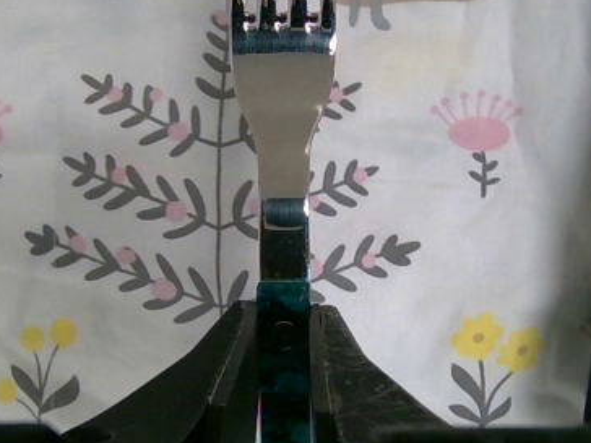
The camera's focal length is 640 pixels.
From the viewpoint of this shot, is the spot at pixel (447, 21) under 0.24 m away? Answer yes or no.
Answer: yes
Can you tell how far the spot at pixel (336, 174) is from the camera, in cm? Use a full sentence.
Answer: Seen from the camera, the spot at pixel (336, 174) lies at a depth of 18.1 cm.
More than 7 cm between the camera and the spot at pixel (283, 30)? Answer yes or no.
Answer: yes
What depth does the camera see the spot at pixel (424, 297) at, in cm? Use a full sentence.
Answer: The camera sees the spot at pixel (424, 297) at a depth of 18.6 cm.
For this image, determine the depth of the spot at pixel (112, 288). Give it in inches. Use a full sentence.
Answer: The spot at pixel (112, 288) lies at roughly 7.3 in from the camera.
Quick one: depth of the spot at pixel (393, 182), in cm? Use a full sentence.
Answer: From the lens, the spot at pixel (393, 182) is about 18.1 cm away.
